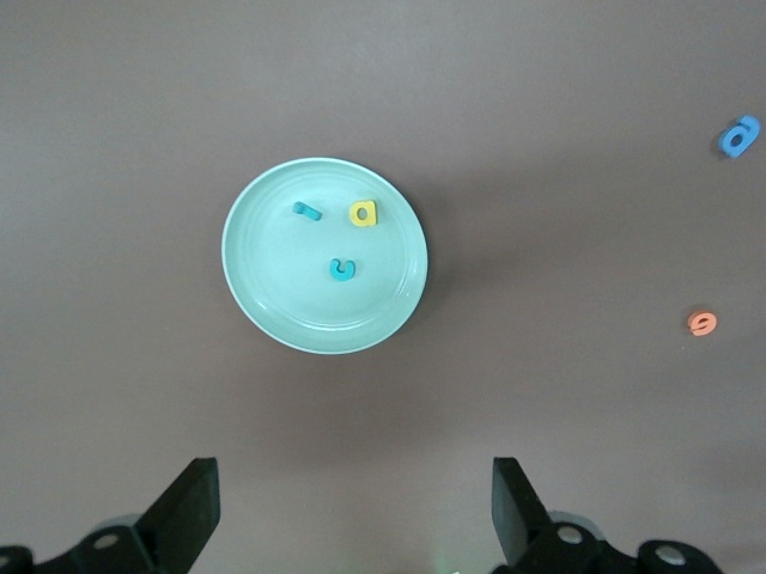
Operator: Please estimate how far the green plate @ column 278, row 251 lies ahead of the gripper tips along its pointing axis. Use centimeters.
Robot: Something like 30.4 centimeters.
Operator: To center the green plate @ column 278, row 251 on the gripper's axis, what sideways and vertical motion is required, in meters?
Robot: It's 0.098 meters to the left and 0.076 meters up in the gripper's frame.
